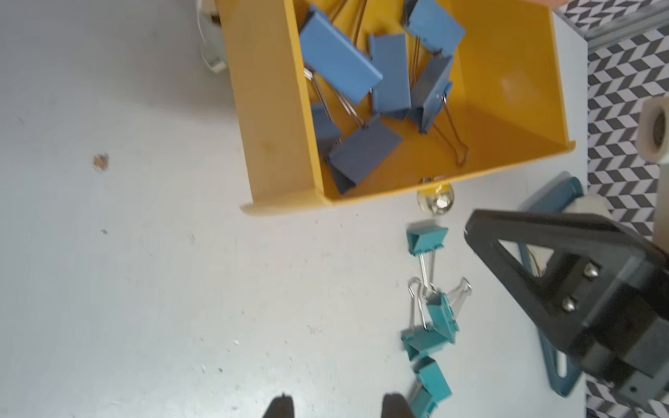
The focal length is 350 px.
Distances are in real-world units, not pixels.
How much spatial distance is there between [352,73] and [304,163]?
0.111 metres

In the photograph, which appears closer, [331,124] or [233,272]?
[331,124]

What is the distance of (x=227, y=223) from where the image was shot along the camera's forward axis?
0.287 meters

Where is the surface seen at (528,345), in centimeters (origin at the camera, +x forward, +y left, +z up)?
(55.8, -29.9, -19.7)

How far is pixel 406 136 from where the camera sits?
27.5 centimetres

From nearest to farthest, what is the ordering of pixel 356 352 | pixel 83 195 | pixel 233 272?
1. pixel 83 195
2. pixel 233 272
3. pixel 356 352

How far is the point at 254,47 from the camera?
0.150 meters

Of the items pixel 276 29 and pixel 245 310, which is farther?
pixel 245 310

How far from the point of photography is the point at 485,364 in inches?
19.25

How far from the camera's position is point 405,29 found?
26.6 cm

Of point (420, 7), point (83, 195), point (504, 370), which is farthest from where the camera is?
point (504, 370)

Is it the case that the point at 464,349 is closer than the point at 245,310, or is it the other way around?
the point at 245,310

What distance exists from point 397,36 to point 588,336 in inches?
8.22

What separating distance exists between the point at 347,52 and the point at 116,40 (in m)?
0.169

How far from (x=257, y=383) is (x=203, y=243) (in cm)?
12.1

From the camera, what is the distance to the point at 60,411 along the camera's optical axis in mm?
218

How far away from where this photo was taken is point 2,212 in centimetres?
20.5

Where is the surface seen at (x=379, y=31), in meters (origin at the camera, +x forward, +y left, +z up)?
(0.255, -0.033, 0.121)

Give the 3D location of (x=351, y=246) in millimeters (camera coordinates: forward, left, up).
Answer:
(363, -18, -36)

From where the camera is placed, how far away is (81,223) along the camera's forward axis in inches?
8.96

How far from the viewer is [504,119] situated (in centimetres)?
28.8

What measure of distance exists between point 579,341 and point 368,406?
231mm

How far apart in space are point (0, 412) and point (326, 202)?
9.20 inches
